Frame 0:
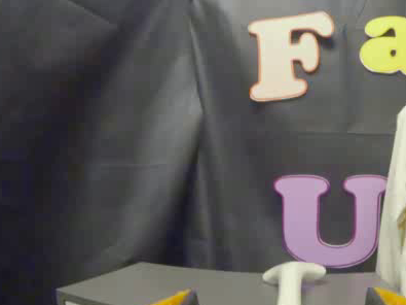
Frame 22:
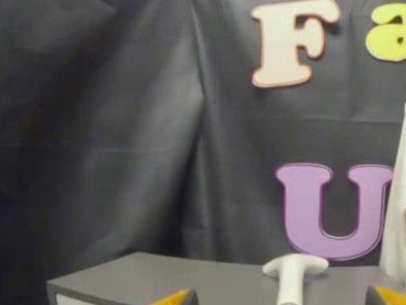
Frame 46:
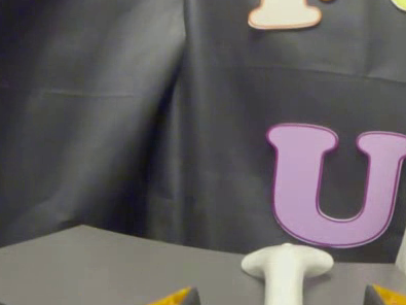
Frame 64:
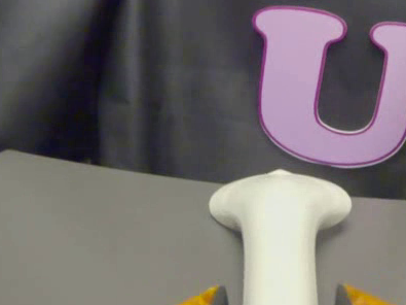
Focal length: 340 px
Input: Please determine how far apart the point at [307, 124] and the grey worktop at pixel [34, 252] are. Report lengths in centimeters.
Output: about 49.6 centimeters
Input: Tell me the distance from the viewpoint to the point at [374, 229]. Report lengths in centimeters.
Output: about 24.6 centimeters
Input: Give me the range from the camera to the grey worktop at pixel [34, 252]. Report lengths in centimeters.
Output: about 18.5 centimeters
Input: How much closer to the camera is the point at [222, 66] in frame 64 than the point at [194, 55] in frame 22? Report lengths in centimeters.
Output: 37.5 centimeters
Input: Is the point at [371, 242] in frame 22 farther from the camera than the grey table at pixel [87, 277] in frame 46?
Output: yes
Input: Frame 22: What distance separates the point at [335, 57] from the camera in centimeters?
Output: about 86.5 centimeters
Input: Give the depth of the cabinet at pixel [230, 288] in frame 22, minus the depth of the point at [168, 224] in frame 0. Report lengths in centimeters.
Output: -32.9 centimeters
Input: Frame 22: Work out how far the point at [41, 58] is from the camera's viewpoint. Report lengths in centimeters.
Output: about 57.3 centimeters
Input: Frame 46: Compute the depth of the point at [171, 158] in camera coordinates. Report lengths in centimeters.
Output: about 68.5 centimeters
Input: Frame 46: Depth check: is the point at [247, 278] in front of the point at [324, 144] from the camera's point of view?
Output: yes
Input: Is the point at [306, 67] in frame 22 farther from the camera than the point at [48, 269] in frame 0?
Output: yes
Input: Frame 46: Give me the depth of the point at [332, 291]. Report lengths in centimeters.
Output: about 31.6 centimeters
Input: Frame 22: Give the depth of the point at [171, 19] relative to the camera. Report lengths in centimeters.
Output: about 91.8 centimeters
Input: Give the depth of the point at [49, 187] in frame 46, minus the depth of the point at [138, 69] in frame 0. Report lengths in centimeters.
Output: -33.0 centimeters
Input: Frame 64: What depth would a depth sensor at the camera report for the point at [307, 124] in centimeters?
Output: about 56.6 centimeters
